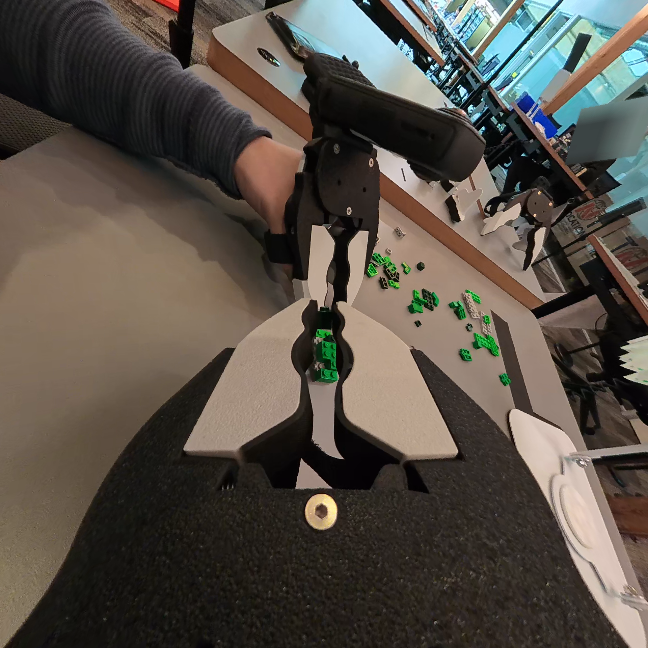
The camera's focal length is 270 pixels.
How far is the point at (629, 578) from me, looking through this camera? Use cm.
33.8 cm.
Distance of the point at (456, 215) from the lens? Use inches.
19.6 in.
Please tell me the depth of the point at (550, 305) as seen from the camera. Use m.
2.004 m.
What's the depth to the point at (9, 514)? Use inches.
4.6 in.
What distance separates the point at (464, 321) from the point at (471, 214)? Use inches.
12.3 in.
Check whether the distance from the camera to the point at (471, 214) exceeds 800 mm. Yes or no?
No.
